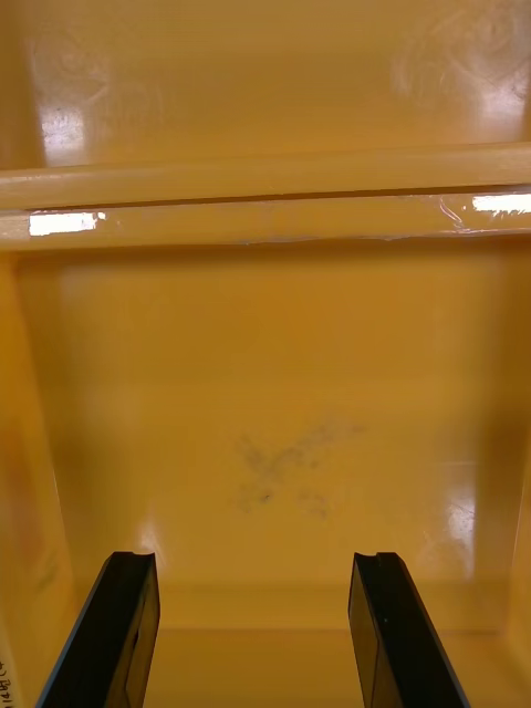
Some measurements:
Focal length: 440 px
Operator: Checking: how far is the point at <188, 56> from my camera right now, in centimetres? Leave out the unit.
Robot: 21.5
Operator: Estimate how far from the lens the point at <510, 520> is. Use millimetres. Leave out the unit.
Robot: 279
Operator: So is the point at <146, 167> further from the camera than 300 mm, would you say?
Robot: no
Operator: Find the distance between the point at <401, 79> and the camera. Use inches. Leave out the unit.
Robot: 8.4
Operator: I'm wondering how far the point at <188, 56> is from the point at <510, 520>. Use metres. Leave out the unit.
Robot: 0.329
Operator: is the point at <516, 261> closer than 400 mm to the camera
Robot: yes
